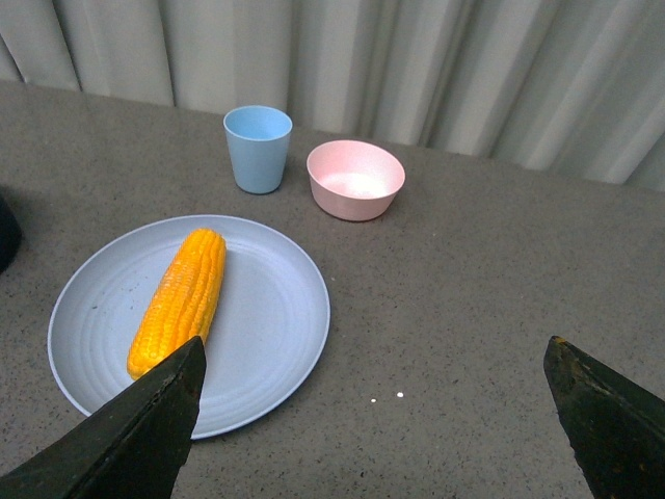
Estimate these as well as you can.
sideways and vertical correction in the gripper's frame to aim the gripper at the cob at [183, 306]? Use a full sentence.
The sideways and vertical offset from the gripper's axis to the cob at [183, 306] is 12.6 cm left and 12.7 cm down.
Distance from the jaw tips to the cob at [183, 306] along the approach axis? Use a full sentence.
For the fingertips to be even with the cob at [183, 306], the arm must advance 18.3 cm.
